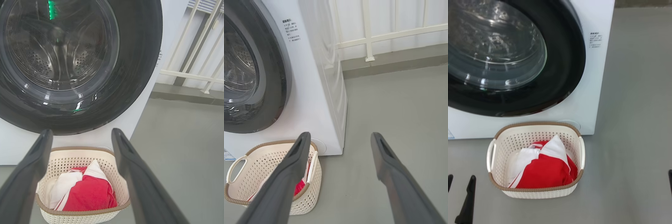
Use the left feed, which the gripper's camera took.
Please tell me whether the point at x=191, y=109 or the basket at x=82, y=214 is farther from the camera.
The point at x=191, y=109
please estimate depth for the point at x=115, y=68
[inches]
18.2 inches
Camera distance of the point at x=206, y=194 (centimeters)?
83.2 centimeters
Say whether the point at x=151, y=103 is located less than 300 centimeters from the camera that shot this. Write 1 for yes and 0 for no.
1
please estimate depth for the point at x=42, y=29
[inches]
14.8 inches
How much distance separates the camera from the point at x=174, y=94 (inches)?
69.1 inches
